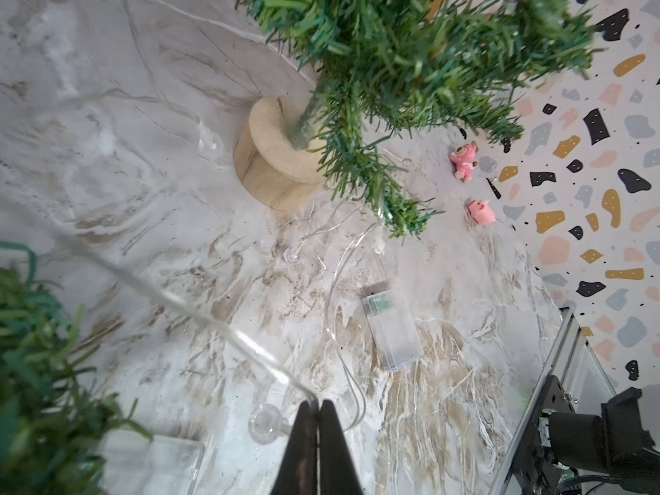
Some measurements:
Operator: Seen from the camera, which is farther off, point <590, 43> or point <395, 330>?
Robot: point <395, 330>
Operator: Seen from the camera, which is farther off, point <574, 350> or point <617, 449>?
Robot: point <574, 350>
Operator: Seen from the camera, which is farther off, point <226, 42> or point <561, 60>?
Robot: point <226, 42>
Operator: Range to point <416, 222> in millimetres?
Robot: 159 mm
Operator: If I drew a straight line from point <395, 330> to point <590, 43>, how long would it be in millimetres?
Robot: 248 mm
